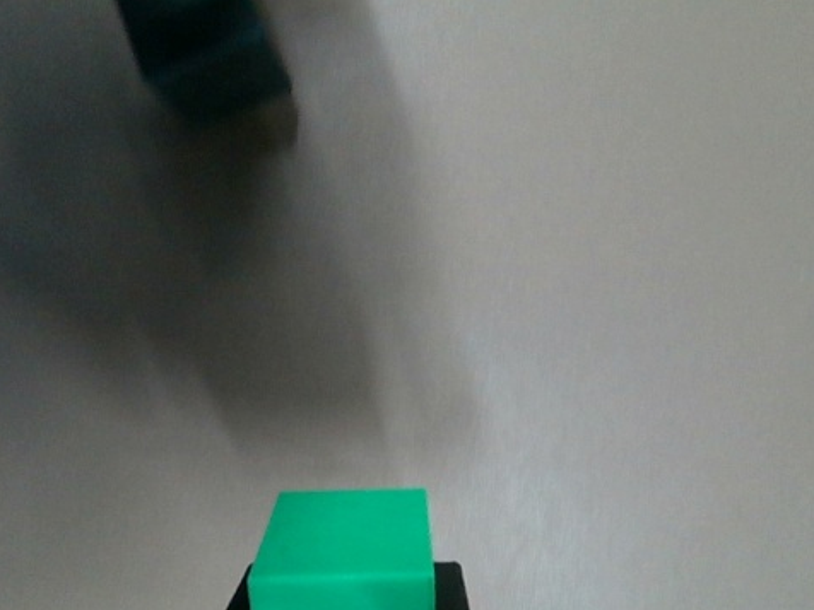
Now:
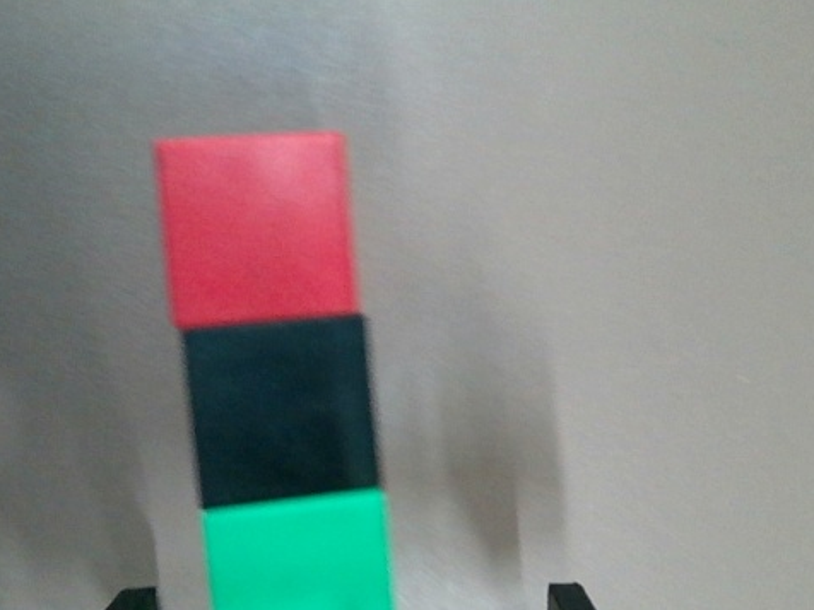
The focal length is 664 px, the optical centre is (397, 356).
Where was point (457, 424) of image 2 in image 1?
[334, 47]
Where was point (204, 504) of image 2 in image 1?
moved
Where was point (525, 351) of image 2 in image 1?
out of view
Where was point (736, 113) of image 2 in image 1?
out of view
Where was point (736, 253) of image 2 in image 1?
out of view
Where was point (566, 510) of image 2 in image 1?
[435, 100]
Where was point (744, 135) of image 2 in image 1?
out of view
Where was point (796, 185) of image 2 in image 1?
out of view
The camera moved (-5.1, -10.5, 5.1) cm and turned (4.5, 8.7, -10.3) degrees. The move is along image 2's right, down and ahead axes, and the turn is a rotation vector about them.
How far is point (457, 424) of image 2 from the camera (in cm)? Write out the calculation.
Same point in image 1: (334, 47)
Lens distortion: small
Corrected for the turn = (334, 47) rotated by (-4.5, -8.7, 10.3) degrees = (286, 88)
Shift in y = 88 - 424 = -336 px
Pixels from centre = 88 - 356 = -268 px
Depth = (focal length * move down - pixels from centre * move ahead) / shift = (664 * (-10.5) - (-268) * 5.1) / (-336) = (-6972 - (-1366.8)) / (-336) = -5605.2 / (-336) = 16.7 cm
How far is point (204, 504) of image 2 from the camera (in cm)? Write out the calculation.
Same point in image 1: it moved, so can't triangulate
Estimated depth ≈ 12.2 cm
